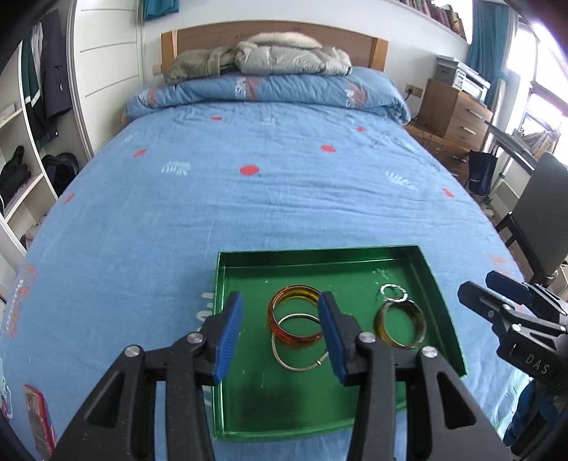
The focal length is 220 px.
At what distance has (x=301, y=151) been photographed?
537mm

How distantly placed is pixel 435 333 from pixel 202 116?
95.2 cm

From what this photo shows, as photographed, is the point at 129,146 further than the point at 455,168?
No

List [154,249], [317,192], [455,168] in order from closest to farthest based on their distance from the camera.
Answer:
[154,249] → [317,192] → [455,168]

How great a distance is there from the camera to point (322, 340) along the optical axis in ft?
0.747

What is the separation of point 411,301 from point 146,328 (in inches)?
13.75

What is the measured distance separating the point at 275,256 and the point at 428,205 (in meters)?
0.410

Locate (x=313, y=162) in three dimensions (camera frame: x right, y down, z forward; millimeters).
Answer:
(78, -184, 499)

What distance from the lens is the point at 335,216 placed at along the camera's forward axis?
37.5cm

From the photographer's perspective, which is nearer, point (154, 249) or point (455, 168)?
point (154, 249)

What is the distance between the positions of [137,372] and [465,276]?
47.0cm

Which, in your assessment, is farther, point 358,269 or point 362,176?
point 362,176

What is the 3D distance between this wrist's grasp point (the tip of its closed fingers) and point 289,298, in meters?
0.139

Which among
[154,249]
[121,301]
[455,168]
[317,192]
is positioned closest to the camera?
[121,301]

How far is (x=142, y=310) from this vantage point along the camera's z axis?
0.763 ft

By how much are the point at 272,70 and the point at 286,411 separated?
1151 millimetres

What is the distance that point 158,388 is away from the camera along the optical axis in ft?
0.561

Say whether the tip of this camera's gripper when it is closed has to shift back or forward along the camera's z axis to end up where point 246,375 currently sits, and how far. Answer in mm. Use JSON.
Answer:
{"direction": "forward", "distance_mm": 68}

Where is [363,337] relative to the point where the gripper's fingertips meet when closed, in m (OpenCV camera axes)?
(0.033, 0.004, -0.055)

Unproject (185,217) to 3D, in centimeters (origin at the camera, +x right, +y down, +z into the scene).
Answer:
(-16.2, -3.6, 34.6)

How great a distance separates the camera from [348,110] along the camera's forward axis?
0.916 m

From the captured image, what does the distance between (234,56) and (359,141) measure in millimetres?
760

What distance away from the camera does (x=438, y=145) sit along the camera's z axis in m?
1.168

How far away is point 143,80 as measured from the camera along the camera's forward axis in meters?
1.089

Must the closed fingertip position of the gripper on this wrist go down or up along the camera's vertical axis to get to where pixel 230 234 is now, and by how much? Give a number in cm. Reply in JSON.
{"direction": "up", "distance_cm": 4.2}

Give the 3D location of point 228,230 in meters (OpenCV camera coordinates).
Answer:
(-0.082, -0.013, 0.332)

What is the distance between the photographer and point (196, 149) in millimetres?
521
